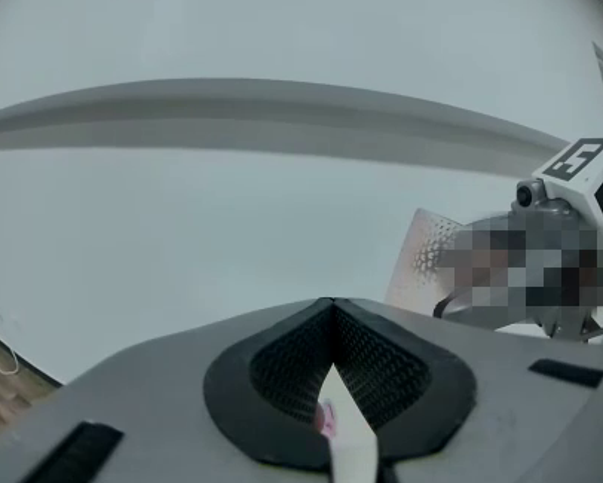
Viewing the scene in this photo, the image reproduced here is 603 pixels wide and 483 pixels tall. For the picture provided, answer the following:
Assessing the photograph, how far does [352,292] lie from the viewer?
73.8 centimetres

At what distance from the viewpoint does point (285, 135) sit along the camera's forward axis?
62.9 centimetres

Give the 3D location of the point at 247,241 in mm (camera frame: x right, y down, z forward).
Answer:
(-167, 2, 703)

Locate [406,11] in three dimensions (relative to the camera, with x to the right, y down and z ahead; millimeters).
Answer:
(294, -666, 394)

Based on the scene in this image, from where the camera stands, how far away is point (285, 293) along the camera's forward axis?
74.0 cm

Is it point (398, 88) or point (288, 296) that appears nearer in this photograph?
point (398, 88)

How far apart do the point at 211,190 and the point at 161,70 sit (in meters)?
0.375

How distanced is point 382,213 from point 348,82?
15.99 inches

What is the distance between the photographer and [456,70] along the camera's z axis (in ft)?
1.428

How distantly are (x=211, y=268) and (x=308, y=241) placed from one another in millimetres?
322

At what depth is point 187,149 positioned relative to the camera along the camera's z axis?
0.643 meters

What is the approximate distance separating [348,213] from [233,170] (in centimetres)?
37.6

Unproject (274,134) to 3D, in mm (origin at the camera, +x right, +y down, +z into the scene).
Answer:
(-90, -319, 629)

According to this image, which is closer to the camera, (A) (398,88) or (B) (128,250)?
(A) (398,88)

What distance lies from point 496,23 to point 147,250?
149.7cm

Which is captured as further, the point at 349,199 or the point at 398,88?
the point at 349,199

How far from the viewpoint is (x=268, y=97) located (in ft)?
1.793

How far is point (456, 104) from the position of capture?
1.509ft

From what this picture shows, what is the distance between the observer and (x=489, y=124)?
1.702 feet

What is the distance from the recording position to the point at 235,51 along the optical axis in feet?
1.444

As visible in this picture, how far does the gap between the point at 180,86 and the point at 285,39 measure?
317mm
